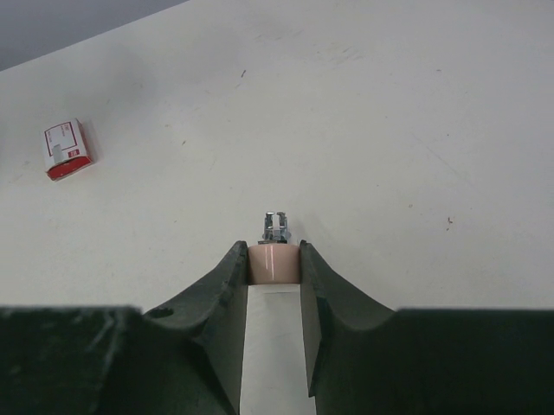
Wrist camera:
Prompt: Range to the surface at x=464, y=262?
Response: About 21.6 centimeters

Prompt: Distance of the surface at x=63, y=252 from the lens?
Response: About 26.5 centimeters

Prompt: Am I right that the surface at x=16, y=145 is closer to the camera than the surface at x=174, y=203, or not?
Response: No

Prompt: Measure the surface at x=464, y=262 to the surface at x=16, y=145, straight line.
Response: About 43.2 centimeters

Prompt: Where along the depth axis is the surface at x=475, y=64, counting from the camera?
Response: About 32.4 centimeters

Prompt: How much distance lies between the surface at x=174, y=203 and the surface at x=488, y=86, point to point?
Response: About 29.9 centimeters

Prompt: How distant is the surface at x=475, y=64 from the surface at x=63, y=252?
Response: About 40.7 centimeters

Prompt: What is the depth value of the surface at x=346, y=116?
Response: About 30.7 centimeters

